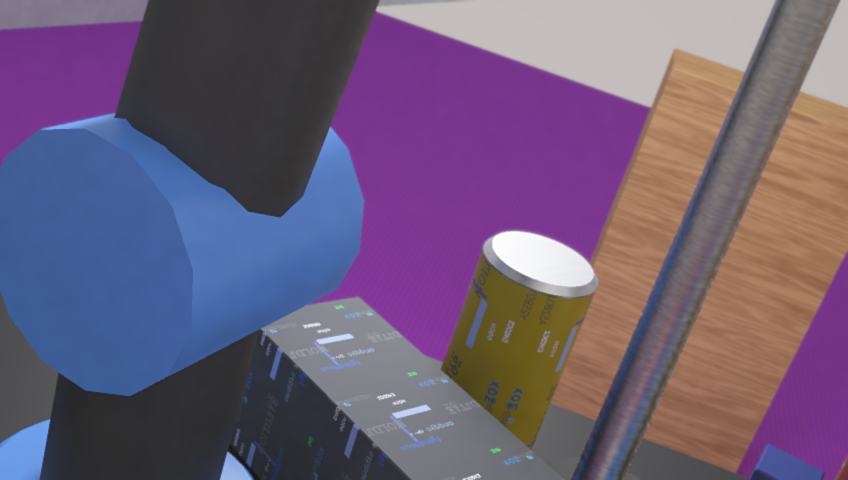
Input: What's nearer the camera in this picture, the surface at (x=246, y=291) or the can at pixel (x=519, y=328)? Use a full sentence.
Output: Of the two, the surface at (x=246, y=291) and the can at pixel (x=519, y=328), the one nearest the camera is the surface at (x=246, y=291).
Input: What's the range from the camera to the surface at (x=782, y=223)? Answer in mm. Use a full sentence.
Output: The surface at (x=782, y=223) lies at roughly 2221 mm from the camera.
Input: Of the surface at (x=719, y=222) and the surface at (x=271, y=293), which lies nearer to the camera? Use a full sentence.
Output: Comparing the surface at (x=719, y=222) with the surface at (x=271, y=293), the nearer to the camera is the surface at (x=719, y=222).
Input: Does the surface at (x=374, y=68) lie farther from the camera than the surface at (x=29, y=425)? (Y/N)
Output: Y
Input: distance between the can at pixel (x=519, y=328) and the surface at (x=374, y=68)? Answer in mm. Use a full sentence.
Output: The can at pixel (x=519, y=328) and the surface at (x=374, y=68) are 3754 mm apart.
Input: Compute the norm of the vector from the surface at (x=29, y=425) to the surface at (x=235, y=156). Answer in mm. Use a full sentence.
Output: In the real scene, the surface at (x=29, y=425) and the surface at (x=235, y=156) are separated by 259 mm, point to point.
Input: What depth would a depth sensor at the camera report for the surface at (x=235, y=156)? Answer in mm. Use a full sentence.
Output: The estimated depth of the surface at (x=235, y=156) from the camera is 386 mm.
